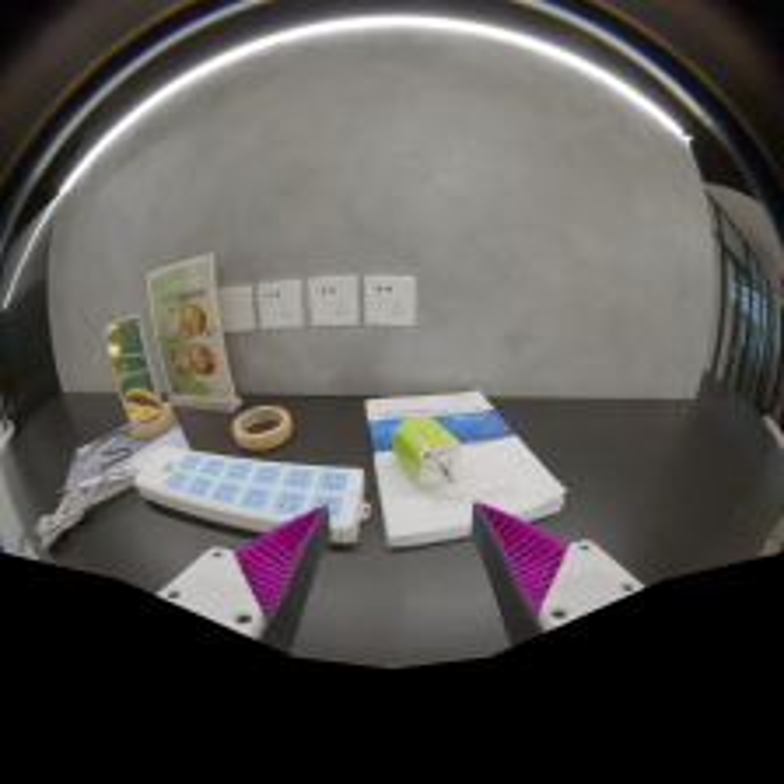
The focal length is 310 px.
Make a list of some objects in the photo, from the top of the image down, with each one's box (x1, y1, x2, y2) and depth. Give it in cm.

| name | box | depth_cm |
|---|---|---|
| white wall socket | [308, 276, 360, 326] | 52.2 |
| white wall socket | [364, 276, 416, 326] | 52.1 |
| white wall socket | [259, 280, 304, 329] | 52.8 |
| white wall socket | [217, 287, 256, 332] | 52.5 |
| white book | [364, 392, 567, 550] | 36.1 |
| beige tape roll | [231, 406, 294, 452] | 44.1 |
| green plug adapter | [392, 416, 458, 483] | 32.8 |
| white power strip | [136, 448, 371, 542] | 30.8 |

